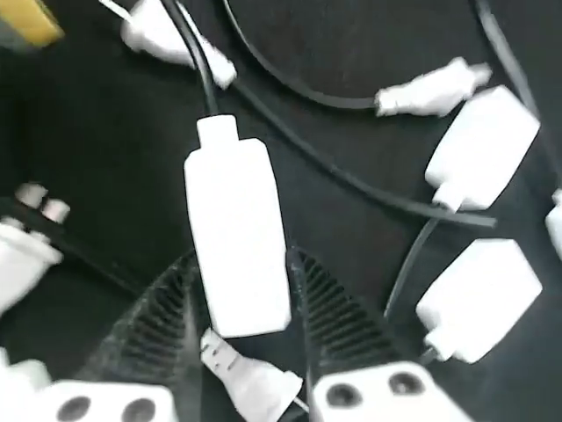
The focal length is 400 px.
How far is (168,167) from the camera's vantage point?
0.486 feet

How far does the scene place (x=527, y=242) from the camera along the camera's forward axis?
20.3cm

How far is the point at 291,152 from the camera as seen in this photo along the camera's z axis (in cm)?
16.5

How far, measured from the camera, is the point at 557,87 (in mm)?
221

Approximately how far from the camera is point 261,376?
0.14 m

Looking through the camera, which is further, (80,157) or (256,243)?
(80,157)

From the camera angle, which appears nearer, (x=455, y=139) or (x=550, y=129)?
(x=455, y=139)

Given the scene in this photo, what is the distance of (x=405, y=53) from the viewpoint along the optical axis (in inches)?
7.42

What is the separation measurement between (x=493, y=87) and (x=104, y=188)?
0.19m

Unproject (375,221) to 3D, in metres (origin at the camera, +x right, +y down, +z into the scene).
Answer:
(0.044, 0.007, 0.175)

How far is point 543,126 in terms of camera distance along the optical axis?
0.21 metres

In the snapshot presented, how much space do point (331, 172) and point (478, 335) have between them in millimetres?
90

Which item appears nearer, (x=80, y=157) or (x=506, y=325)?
(x=80, y=157)

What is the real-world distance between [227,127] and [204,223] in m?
0.03

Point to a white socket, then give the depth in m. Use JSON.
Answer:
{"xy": [235, 229], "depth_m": 0.109}

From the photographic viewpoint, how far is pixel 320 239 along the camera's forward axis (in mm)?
166

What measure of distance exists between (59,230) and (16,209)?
0.01m

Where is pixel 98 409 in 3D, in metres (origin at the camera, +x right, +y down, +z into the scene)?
(-0.031, 0.036, 0.070)
